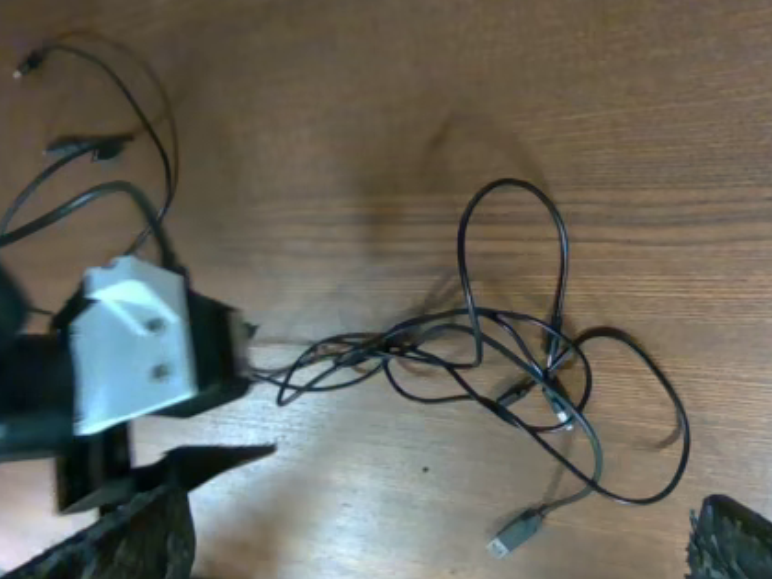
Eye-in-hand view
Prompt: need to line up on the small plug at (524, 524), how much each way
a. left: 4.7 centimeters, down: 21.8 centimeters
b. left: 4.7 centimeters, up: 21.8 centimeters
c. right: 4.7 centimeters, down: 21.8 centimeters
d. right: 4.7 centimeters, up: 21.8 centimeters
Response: c.

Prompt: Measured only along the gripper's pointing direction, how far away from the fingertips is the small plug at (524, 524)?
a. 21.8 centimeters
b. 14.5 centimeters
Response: a.

